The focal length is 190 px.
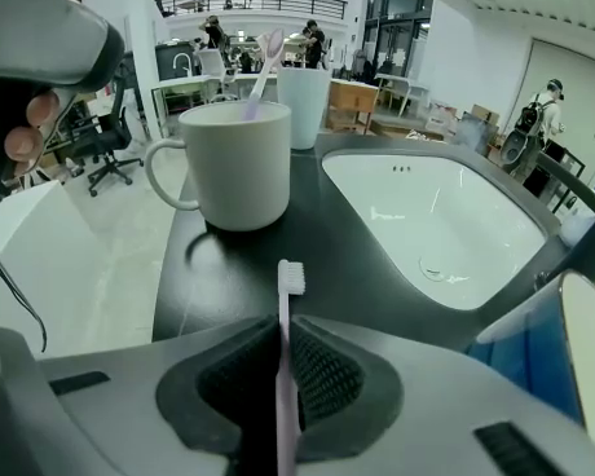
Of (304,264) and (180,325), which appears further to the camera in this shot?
(304,264)

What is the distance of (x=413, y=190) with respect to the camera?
409mm

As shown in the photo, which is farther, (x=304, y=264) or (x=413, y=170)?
(x=413, y=170)

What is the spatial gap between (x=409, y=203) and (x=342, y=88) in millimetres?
2727

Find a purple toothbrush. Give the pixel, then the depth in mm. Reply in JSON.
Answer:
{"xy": [259, 86], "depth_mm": 146}

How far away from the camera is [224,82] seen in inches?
94.67

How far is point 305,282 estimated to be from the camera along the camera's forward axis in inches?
5.91

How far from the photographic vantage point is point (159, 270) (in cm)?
95.1

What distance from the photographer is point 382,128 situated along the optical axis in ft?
9.251

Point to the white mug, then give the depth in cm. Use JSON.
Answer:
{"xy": [239, 164], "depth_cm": 12.8}

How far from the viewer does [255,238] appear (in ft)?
0.575

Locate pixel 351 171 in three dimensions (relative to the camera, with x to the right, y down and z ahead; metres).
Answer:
(0.101, -0.122, 0.345)

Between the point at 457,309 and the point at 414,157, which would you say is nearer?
the point at 457,309

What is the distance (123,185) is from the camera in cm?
146.7

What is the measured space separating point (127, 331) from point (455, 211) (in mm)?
1327

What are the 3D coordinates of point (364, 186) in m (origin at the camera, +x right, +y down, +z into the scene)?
(0.131, -0.099, 0.367)

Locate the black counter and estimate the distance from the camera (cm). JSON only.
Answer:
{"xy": [242, 268], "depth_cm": 15.4}

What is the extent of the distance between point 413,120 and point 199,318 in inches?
184.21

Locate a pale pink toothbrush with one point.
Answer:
[286,325]

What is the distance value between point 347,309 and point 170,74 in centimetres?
330.3

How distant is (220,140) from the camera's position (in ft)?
0.370
